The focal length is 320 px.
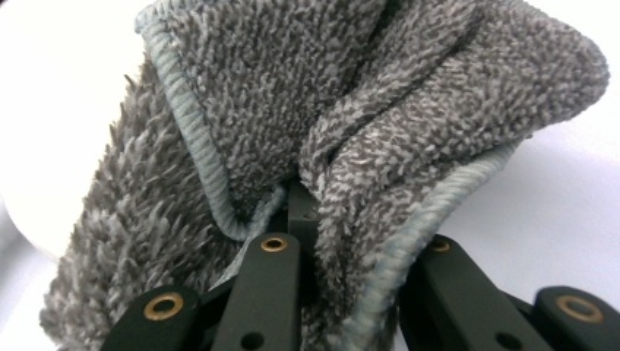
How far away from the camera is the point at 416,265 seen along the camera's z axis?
71 millimetres

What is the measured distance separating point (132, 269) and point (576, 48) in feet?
0.387

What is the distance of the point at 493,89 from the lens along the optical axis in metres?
0.069

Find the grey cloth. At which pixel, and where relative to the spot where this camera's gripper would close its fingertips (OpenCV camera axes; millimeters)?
(351, 110), offset (2, -25, -34)

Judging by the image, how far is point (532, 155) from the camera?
137 mm

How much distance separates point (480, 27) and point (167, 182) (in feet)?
0.282

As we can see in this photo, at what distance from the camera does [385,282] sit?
2.65 inches

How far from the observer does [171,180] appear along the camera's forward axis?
0.272ft

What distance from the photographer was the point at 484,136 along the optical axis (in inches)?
2.71

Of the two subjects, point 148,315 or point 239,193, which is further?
point 239,193

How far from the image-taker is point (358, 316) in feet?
0.226

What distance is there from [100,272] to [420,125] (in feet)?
0.290

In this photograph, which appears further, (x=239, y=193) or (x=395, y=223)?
(x=239, y=193)

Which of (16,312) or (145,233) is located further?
(16,312)

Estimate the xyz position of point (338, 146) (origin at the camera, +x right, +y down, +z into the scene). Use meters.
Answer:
(0.008, -0.007, 0.081)

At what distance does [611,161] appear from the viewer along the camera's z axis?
0.406 ft

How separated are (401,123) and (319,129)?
0.021 metres

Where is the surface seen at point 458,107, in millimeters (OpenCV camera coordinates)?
(33, -15, 70)
